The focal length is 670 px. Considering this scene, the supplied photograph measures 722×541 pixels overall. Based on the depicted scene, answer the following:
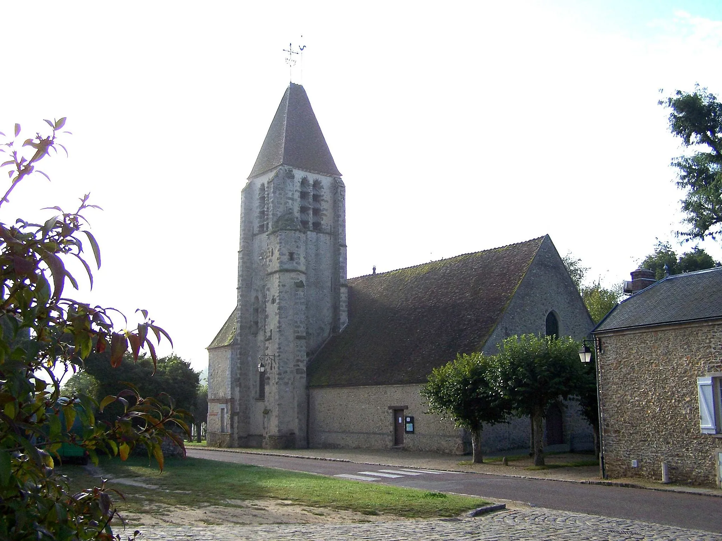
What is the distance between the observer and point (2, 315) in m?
2.36

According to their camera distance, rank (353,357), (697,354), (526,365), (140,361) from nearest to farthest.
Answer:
(697,354), (526,365), (140,361), (353,357)

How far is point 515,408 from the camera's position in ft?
69.3

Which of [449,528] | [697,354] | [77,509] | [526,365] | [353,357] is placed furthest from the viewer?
[353,357]

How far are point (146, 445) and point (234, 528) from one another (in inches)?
296

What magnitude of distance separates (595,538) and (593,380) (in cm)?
1269

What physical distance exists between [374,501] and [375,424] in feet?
55.1

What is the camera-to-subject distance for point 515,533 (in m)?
9.70

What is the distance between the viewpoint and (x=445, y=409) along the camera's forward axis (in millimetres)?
23062

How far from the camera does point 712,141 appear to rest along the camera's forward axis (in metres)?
31.8

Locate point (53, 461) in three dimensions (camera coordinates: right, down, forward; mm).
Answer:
(-1406, 872, 3068)

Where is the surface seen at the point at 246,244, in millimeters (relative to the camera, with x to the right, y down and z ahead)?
(-6447, -1476, 37719)

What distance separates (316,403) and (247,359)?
17.5 feet

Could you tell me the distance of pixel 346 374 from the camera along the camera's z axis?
31.3 m

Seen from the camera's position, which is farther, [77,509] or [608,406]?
[608,406]

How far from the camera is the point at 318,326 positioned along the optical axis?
118 ft

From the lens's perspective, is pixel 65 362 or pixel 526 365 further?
pixel 526 365

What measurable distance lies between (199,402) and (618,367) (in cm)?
4280

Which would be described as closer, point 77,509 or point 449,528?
point 77,509

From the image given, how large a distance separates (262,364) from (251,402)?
2950 mm

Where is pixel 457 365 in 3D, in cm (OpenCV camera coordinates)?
(334, 327, 2319)

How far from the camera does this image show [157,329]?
8.70 feet

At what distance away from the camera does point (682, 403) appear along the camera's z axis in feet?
52.9
